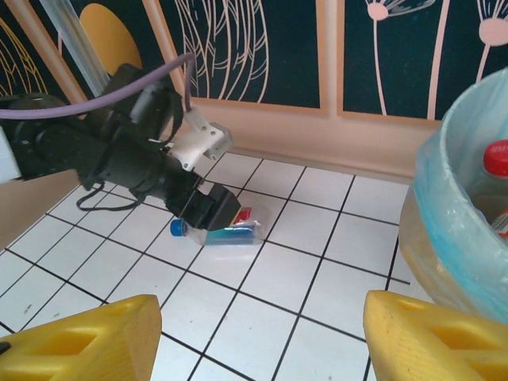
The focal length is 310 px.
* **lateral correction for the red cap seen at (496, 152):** right
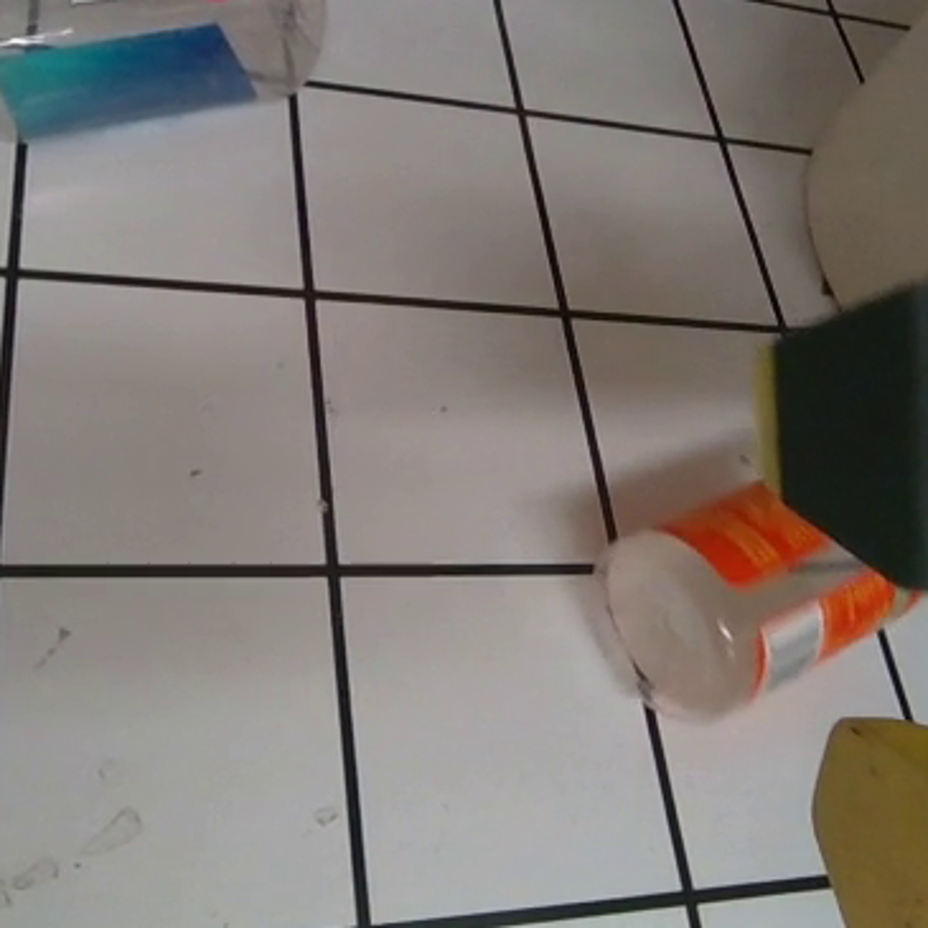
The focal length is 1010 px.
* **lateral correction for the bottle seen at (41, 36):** left
